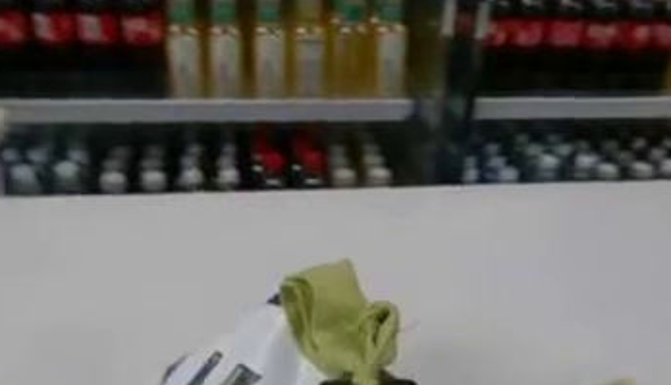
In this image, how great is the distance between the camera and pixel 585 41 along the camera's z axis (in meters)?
1.19

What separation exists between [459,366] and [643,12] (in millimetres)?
999

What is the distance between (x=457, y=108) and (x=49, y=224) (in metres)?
0.71

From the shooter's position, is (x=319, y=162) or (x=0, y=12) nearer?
(x=0, y=12)

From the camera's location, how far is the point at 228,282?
0.50 meters

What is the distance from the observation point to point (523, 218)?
0.62 meters

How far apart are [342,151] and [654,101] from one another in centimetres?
60.8

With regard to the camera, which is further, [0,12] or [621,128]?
[621,128]

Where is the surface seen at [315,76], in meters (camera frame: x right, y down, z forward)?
(-0.036, -0.202, 1.126)

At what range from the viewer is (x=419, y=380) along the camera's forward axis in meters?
0.41

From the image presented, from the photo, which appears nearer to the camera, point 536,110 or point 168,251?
point 168,251

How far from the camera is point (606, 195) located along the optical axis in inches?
26.73

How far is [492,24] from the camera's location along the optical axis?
1.14 metres

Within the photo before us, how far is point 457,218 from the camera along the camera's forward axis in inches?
24.33

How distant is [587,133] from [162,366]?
128.5 centimetres

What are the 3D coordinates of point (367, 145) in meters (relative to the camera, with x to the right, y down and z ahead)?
(0.066, -0.097, 1.342)

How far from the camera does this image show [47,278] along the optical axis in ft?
1.62
